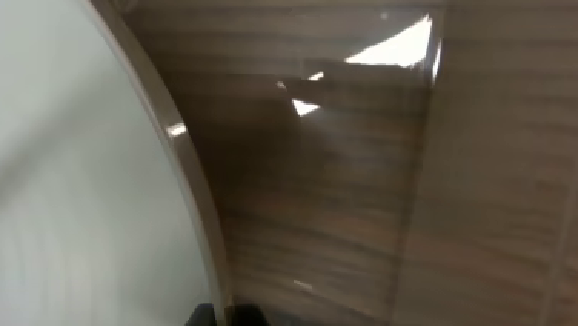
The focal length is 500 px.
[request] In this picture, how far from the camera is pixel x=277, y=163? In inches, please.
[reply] Looks like 6.7 in.
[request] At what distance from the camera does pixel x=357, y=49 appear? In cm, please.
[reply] I'd estimate 16.2 cm.
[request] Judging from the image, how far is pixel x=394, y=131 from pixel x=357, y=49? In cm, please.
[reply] My estimate is 2.8 cm.
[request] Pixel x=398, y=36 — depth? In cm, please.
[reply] It's 16.0 cm away.
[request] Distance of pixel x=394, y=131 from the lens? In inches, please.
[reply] Depth: 6.5 in.
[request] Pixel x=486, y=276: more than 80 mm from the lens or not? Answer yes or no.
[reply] yes
